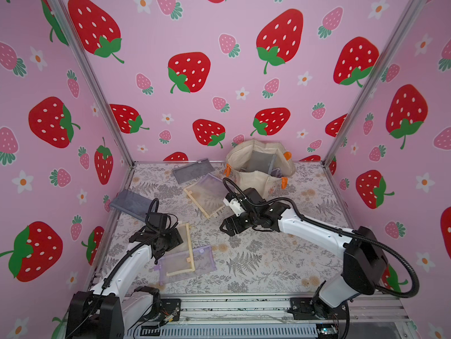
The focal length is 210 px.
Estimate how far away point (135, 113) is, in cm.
102.3
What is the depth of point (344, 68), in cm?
86.5
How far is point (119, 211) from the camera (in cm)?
103.3
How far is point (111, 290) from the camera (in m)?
0.437
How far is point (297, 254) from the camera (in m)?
0.891
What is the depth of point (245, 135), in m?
1.139
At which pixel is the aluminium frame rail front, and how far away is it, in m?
(191, 304), 0.779 m
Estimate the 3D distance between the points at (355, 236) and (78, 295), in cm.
60.8
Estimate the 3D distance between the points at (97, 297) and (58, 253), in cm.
42.6
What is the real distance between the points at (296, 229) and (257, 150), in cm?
57.0
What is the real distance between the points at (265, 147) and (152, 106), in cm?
58.6
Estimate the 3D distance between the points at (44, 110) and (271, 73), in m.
0.851
